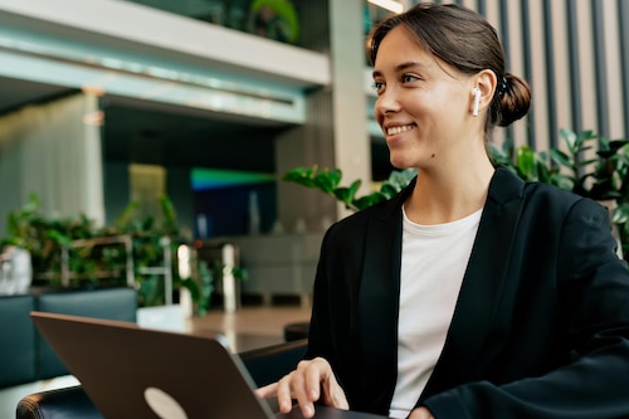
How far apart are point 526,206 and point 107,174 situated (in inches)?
512

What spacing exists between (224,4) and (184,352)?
8.59 meters

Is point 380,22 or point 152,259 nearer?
point 380,22

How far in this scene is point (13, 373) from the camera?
324 cm

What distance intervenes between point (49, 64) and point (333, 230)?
657 cm

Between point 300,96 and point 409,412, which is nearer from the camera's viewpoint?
point 409,412

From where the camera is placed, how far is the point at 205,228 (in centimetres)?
1671

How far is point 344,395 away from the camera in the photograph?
3.47 feet

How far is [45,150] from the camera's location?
792cm

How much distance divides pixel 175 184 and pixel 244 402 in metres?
14.3

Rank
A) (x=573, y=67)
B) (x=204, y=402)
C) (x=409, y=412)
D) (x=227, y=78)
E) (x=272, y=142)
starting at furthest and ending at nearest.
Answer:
1. (x=272, y=142)
2. (x=227, y=78)
3. (x=573, y=67)
4. (x=409, y=412)
5. (x=204, y=402)

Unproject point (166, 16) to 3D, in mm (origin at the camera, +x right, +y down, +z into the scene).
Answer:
(-1634, -2128, 7610)

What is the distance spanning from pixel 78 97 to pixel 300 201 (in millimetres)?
3651

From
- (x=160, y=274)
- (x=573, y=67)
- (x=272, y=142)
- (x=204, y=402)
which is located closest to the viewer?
(x=204, y=402)

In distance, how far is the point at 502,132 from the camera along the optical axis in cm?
275

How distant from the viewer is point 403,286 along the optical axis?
1121 mm

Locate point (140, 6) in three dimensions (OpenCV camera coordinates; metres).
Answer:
(-1.86, -2.16, 7.36)

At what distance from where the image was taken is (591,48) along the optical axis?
2457 mm

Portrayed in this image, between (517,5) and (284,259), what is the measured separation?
22.8ft

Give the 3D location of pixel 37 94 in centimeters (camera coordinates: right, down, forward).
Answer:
(-306, -126, 760)

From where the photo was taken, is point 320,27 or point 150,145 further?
point 150,145

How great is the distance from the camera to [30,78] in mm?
6931

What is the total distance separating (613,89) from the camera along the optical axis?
95.8 inches
